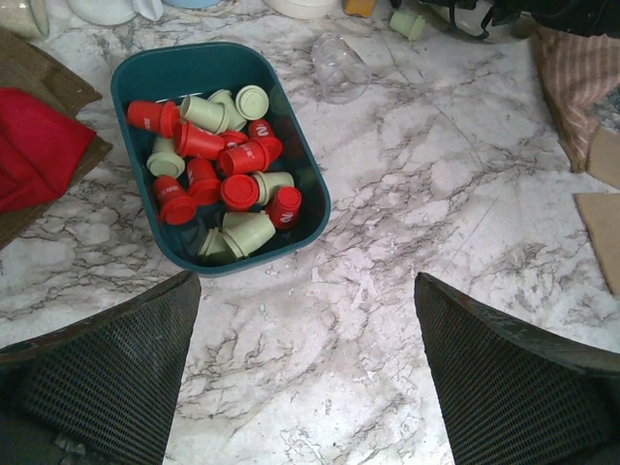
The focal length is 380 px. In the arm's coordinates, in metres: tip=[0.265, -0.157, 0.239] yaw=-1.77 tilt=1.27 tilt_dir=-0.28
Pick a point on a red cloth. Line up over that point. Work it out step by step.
Red cloth: pixel (44, 144)
Going straight down, the gripper lands at: (243, 342)
Offset right in the picture ~ -0.203 m
Offset up in the picture ~ 0.174 m
Picture right, in the arm's axes = (cos(yaw), sin(yaw)) = (cos(-1.77), sin(-1.77)) = (-0.198, -0.980)
Picture up, in the arm's axes = (-sin(yaw), cos(yaw)) = (0.980, -0.198)
Move = offset right * picture right + offset up * picture up = -0.203 * (-0.198, -0.980) + 0.174 * (0.980, -0.198) = (0.211, 0.164) m
New position = tip + move = (0.265, -0.157) + (0.211, 0.164) = (0.476, 0.007) m
Length of the move = sqrt(0.211**2 + 0.164**2) = 0.267 m
Already lined up (within 0.02 m)? 0.267 >= 0.02, so no
